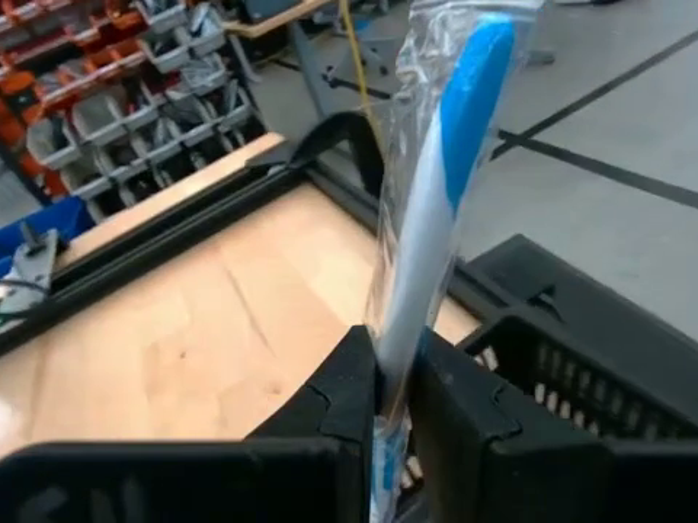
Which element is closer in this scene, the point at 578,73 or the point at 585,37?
the point at 578,73

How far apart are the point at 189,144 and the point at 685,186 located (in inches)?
71.21

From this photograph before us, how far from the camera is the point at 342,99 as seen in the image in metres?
3.069

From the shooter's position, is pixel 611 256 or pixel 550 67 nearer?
pixel 611 256

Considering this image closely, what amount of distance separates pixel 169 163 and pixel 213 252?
1.725 metres

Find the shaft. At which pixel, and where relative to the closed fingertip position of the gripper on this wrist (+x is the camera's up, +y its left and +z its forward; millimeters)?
(399,349), offset (3, -1, -24)

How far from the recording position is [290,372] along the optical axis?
0.303 metres

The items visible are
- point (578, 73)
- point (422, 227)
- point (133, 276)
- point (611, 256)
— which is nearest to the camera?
point (422, 227)

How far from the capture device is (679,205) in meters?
1.430

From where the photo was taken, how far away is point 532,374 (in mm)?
218

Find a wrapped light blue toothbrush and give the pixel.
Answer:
(439, 191)

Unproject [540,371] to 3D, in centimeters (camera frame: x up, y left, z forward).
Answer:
(-4.9, -8.5, 21.2)

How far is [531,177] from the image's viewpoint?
1.780m

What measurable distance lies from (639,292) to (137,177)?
6.119ft

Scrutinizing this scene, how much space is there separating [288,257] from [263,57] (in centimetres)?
416.0

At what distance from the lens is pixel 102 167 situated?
188.3cm

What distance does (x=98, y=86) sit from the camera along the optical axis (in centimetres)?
180.1

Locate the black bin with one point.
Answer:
(628,365)

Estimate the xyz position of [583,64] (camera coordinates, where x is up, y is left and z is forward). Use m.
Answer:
(0.980, -1.167, 2.360)

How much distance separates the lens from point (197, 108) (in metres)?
1.954
